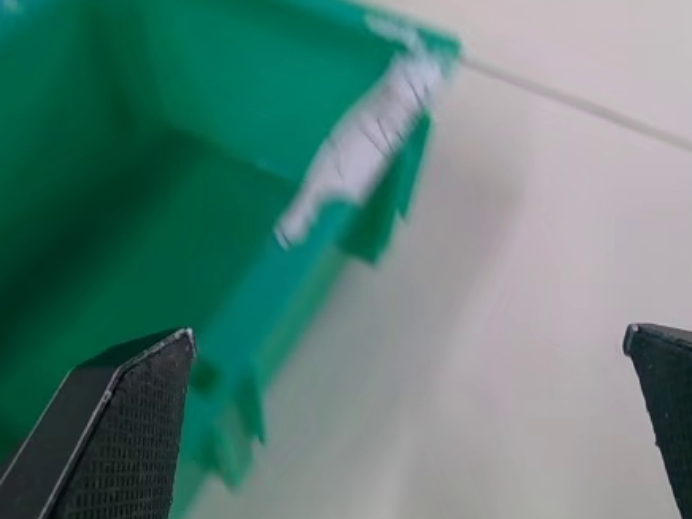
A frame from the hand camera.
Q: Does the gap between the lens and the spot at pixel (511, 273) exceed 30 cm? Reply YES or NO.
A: NO
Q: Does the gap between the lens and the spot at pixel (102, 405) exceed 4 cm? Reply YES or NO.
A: YES
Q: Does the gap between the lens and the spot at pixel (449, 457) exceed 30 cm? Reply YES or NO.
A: NO
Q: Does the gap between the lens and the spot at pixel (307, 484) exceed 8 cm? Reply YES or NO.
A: YES
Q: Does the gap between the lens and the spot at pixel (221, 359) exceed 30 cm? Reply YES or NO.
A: NO
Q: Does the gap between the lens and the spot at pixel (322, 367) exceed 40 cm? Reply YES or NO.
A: NO
